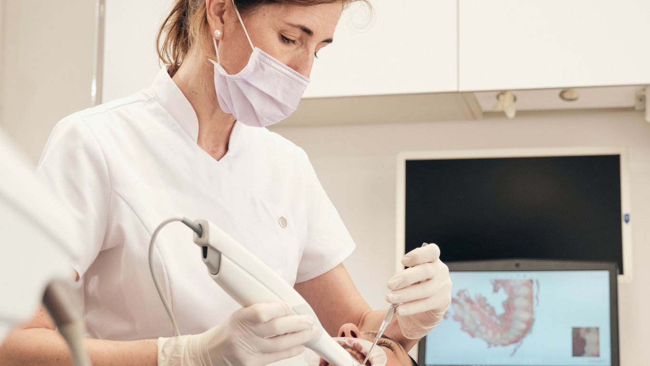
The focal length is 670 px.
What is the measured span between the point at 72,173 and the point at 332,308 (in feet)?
2.00

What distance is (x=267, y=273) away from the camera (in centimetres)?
95

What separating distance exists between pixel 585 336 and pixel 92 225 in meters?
1.53

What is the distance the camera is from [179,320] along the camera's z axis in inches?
45.6

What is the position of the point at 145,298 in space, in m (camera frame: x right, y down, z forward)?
(-0.30, 0.19, 1.12)

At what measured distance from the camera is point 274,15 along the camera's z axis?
3.98ft

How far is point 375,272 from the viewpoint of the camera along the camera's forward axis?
2.44 meters

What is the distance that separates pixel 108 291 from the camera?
3.70ft

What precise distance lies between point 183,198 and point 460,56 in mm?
1178

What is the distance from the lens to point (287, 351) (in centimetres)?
100

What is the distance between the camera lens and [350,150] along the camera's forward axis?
8.36 ft

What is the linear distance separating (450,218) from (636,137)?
2.31 feet

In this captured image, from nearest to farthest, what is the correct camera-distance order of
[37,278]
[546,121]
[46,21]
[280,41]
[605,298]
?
[37,278] → [280,41] → [605,298] → [546,121] → [46,21]

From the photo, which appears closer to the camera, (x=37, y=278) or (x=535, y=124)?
(x=37, y=278)

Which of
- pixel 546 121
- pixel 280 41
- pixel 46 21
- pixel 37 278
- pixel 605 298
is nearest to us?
pixel 37 278

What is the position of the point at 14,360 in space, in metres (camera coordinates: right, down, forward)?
(-0.44, 0.25, 0.96)

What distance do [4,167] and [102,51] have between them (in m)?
2.22

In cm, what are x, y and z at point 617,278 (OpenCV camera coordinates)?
(93, 30, 207)

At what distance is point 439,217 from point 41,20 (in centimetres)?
181

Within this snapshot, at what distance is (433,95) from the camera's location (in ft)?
7.01

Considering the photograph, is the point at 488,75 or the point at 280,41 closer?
the point at 280,41

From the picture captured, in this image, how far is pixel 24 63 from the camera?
9.22 feet

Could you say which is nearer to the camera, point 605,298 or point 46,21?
point 605,298
